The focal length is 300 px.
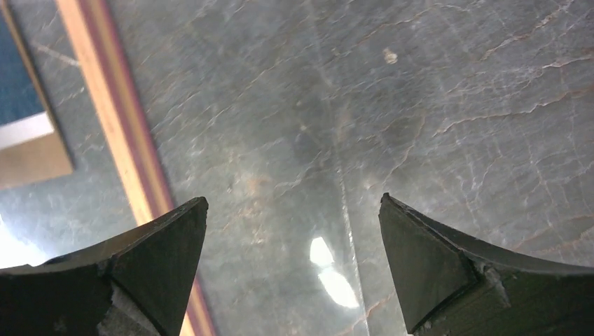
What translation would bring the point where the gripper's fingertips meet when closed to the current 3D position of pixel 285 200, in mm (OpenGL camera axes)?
(-6, -7, -75)

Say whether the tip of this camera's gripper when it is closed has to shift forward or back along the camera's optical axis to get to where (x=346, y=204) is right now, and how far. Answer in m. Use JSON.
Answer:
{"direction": "forward", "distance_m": 0.067}

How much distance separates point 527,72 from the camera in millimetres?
177

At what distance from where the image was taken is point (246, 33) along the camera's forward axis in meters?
0.200

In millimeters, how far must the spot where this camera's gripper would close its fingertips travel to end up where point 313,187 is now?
70

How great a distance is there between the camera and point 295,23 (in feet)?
0.635

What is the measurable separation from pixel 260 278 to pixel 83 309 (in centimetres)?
19.3

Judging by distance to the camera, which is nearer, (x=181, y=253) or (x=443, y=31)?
(x=181, y=253)

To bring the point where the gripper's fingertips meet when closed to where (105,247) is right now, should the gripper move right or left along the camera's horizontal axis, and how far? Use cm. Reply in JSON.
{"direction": "left", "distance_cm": 5.2}

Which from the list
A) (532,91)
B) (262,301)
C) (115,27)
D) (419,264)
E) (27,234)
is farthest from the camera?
(27,234)

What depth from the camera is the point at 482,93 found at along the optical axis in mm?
184

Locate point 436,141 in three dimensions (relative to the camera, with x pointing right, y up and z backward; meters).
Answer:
(0.091, 0.018, -0.196)

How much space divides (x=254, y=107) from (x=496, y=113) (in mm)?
155

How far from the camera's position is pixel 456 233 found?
0.096 meters

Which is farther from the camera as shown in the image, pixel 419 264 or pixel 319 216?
pixel 319 216

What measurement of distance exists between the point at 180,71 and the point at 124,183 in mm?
91

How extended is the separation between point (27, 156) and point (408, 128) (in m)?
0.303

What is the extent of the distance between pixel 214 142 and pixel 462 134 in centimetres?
16.9

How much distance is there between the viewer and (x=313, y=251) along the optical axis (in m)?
0.231

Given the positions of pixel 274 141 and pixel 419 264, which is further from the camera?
pixel 274 141

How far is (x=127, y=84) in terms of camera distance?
0.717 ft

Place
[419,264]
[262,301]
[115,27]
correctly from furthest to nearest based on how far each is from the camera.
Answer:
[262,301]
[115,27]
[419,264]

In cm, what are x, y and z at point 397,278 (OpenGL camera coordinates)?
(4.2, -4.5, -12.3)

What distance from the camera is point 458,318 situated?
0.077 m

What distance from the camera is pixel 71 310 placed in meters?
0.060

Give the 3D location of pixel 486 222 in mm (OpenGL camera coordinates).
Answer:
(129, -36, -202)

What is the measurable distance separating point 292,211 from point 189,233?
111mm
